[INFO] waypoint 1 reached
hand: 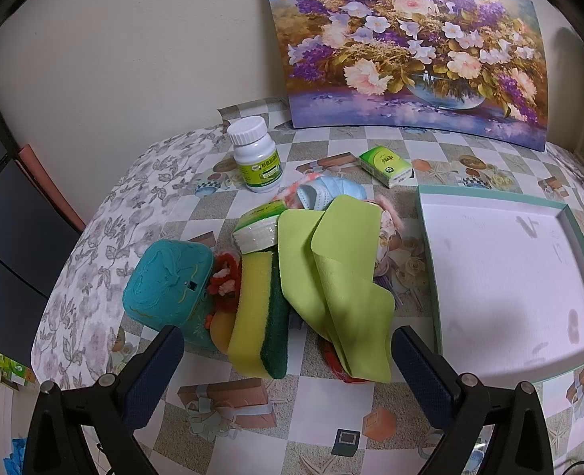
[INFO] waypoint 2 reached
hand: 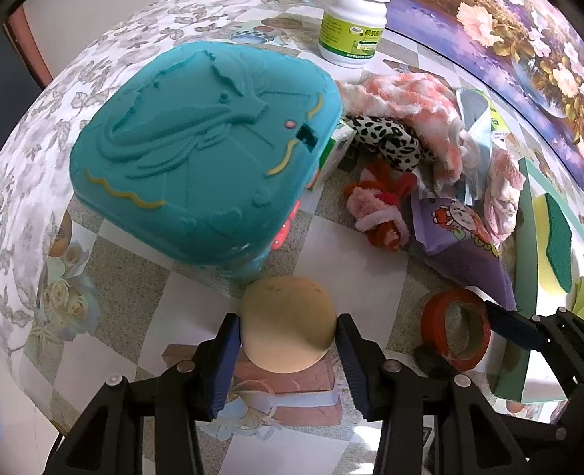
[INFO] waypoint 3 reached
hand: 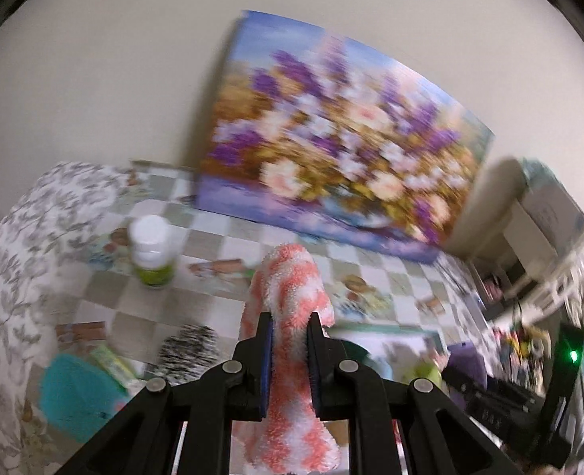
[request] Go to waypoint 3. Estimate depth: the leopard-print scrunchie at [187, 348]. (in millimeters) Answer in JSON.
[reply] {"answer_mm": 245}
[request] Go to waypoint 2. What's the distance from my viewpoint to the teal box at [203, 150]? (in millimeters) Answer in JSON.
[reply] {"answer_mm": 54}
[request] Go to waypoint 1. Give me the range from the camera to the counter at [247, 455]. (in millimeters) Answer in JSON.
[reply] {"answer_mm": 149}
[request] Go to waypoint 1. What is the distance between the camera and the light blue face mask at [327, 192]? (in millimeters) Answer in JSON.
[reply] {"answer_mm": 215}
